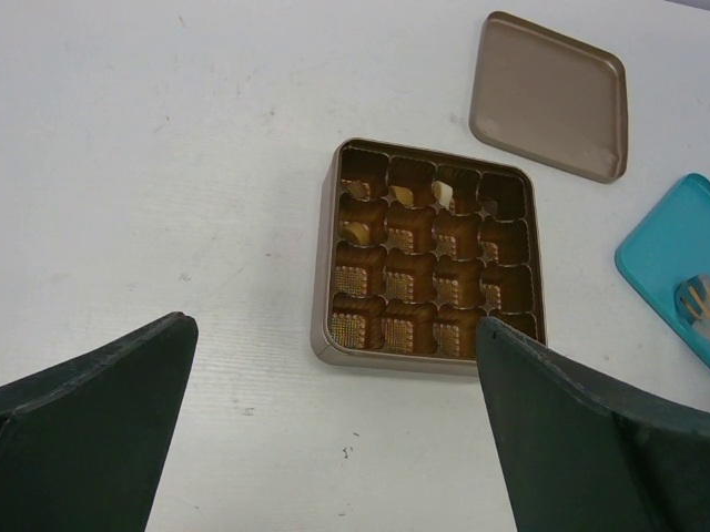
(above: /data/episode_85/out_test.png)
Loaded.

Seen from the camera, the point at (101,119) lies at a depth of 418 mm.
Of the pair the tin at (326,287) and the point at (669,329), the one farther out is the point at (669,329).
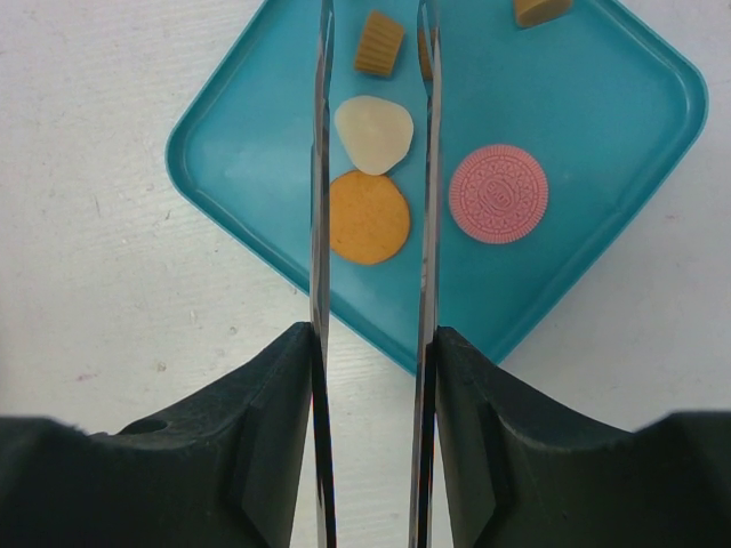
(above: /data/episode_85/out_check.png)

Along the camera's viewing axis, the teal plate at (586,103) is 220 mm out.
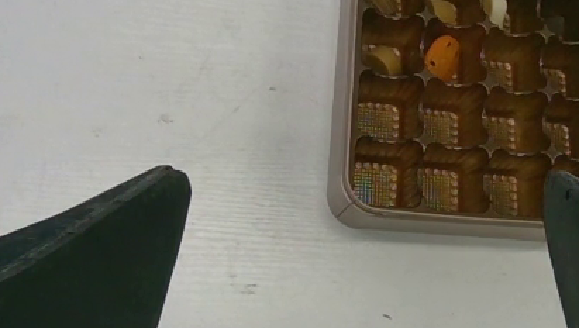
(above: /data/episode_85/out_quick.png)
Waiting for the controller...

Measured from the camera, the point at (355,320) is 385 mm away.
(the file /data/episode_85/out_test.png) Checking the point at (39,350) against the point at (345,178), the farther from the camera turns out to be the point at (345,178).
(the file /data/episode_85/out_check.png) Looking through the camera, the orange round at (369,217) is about 227 mm away.
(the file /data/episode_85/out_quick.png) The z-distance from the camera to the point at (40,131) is 397 mm.
